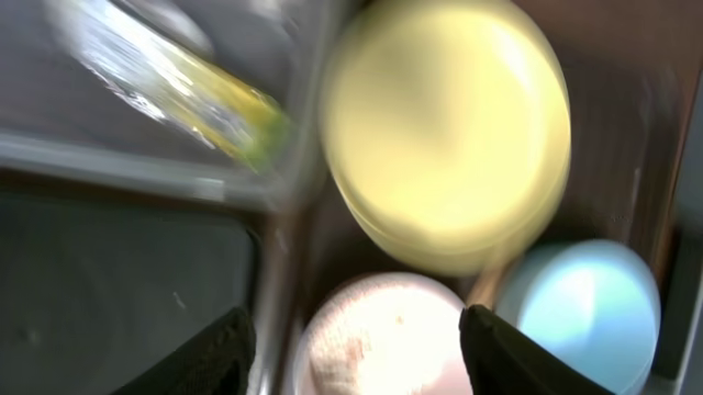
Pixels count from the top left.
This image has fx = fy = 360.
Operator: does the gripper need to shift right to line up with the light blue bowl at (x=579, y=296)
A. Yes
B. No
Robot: A. Yes
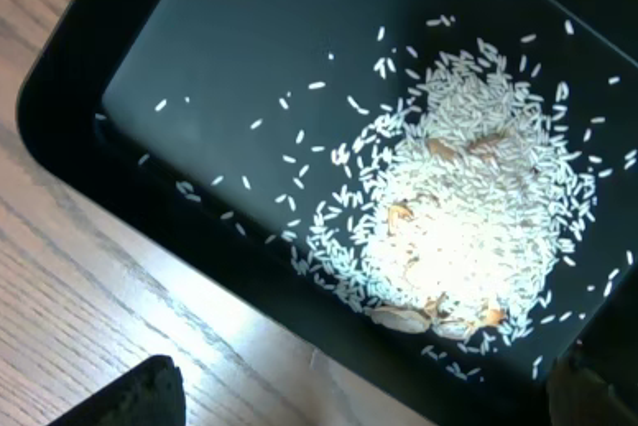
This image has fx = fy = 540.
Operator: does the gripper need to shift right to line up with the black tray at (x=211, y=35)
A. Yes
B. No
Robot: B. No
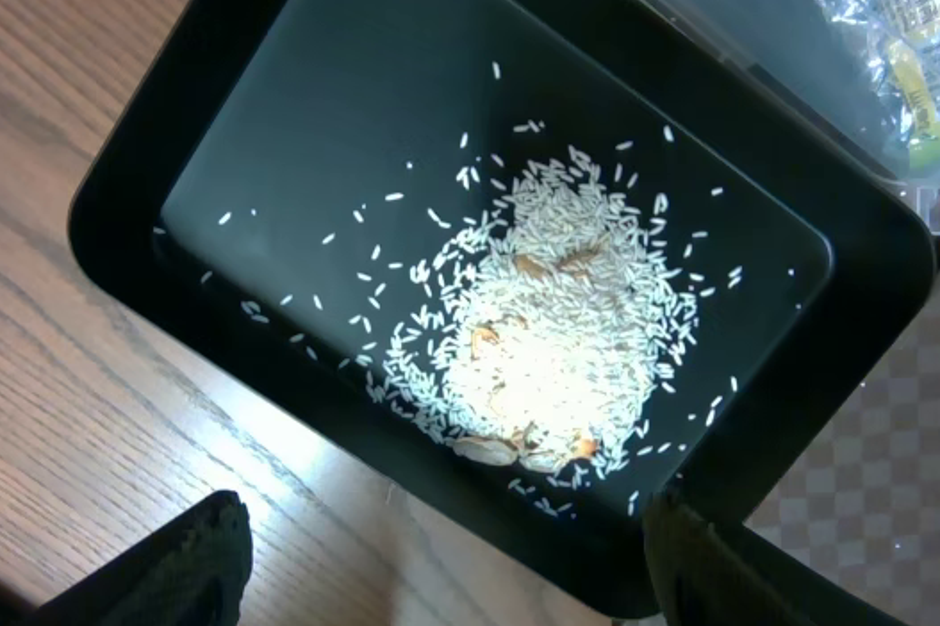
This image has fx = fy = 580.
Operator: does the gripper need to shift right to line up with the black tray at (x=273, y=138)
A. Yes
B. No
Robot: B. No
